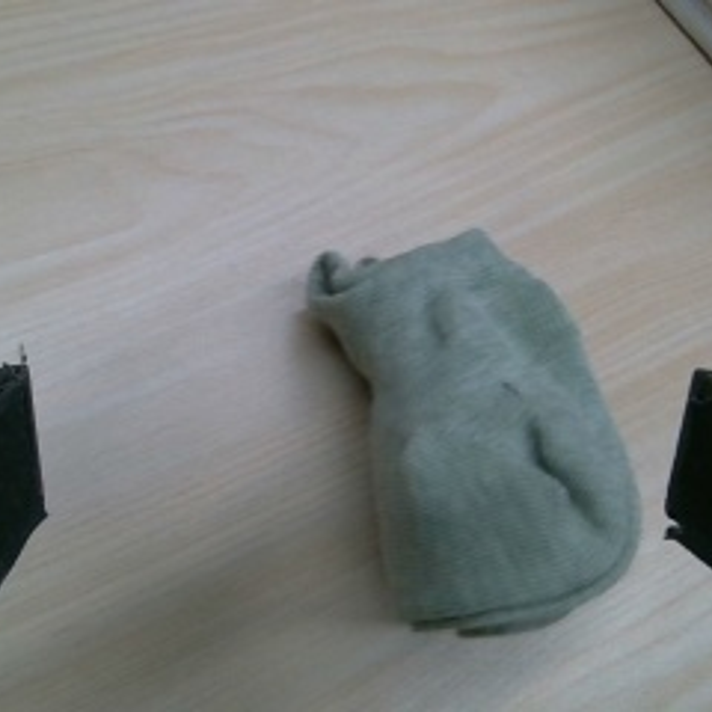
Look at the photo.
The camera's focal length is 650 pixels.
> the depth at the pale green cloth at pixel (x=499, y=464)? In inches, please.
4.7 in.
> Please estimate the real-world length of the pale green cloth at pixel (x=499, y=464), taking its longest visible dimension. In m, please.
0.083 m.
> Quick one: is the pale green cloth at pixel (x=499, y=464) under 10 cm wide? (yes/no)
Yes.
